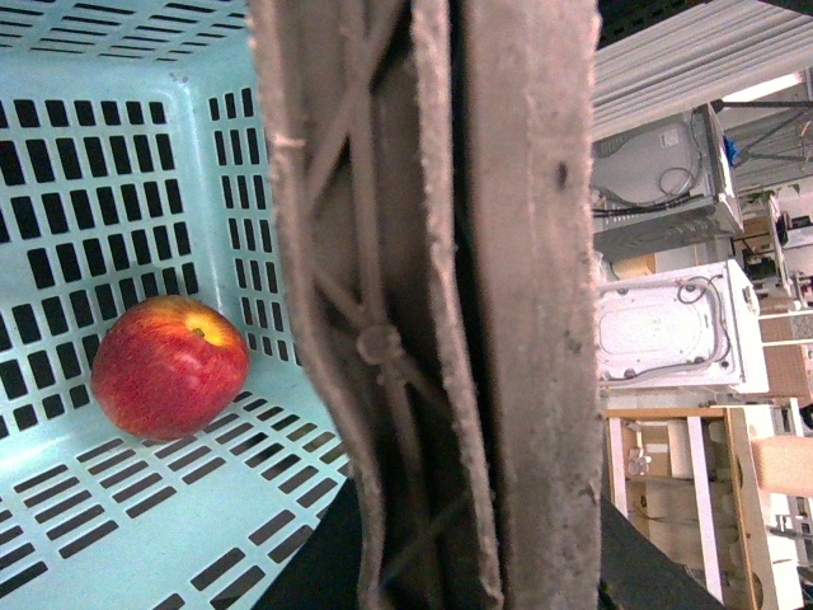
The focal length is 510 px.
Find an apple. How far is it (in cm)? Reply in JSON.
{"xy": [170, 365], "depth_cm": 24.2}
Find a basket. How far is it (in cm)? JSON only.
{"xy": [136, 197], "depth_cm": 29.3}
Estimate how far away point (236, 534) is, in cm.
24.0
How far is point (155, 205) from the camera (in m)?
0.30
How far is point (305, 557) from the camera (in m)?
0.06
